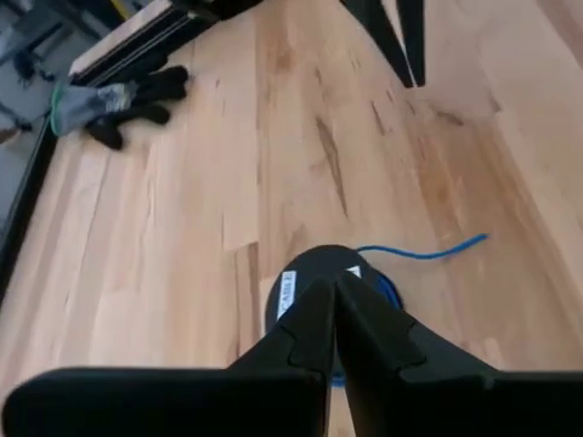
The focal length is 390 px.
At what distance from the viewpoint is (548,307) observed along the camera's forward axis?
0.186 meters

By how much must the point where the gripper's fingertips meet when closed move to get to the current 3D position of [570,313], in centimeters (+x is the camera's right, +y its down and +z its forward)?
(11.9, 2.5, 7.1)

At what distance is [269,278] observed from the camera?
283 millimetres

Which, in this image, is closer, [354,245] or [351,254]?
[351,254]

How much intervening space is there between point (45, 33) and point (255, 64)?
306.3 cm

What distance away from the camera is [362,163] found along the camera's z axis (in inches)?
11.08

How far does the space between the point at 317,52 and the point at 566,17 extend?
0.634 feet

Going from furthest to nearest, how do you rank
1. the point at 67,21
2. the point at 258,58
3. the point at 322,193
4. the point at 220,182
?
the point at 67,21, the point at 258,58, the point at 220,182, the point at 322,193

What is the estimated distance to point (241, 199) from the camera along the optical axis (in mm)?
332

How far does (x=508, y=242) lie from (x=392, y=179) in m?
0.083

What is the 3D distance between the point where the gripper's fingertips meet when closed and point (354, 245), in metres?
0.151

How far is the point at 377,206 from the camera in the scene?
26.0cm

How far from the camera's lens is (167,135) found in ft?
1.442

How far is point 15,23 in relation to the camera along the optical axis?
2961mm

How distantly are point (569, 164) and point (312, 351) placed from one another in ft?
0.704

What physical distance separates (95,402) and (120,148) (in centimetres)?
49.8

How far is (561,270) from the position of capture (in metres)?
0.190

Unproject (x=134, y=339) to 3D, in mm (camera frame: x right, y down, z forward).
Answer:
(-131, 101, 329)

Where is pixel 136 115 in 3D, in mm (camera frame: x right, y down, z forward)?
(-188, -124, 481)

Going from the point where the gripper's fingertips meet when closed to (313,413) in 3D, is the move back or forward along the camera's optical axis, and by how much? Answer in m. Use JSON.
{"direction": "back", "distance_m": 0.073}

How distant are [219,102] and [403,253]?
0.879 feet

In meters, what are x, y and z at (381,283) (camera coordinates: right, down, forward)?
(0.049, 0.035, 0.212)

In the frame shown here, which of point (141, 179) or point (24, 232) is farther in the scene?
point (24, 232)

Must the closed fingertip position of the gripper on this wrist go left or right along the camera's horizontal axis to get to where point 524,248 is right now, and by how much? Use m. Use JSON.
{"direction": "right", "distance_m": 0.110}

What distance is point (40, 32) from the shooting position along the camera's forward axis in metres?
2.727

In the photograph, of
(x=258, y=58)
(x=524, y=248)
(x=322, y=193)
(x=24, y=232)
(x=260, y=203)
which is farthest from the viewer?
(x=24, y=232)

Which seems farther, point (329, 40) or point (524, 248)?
point (329, 40)
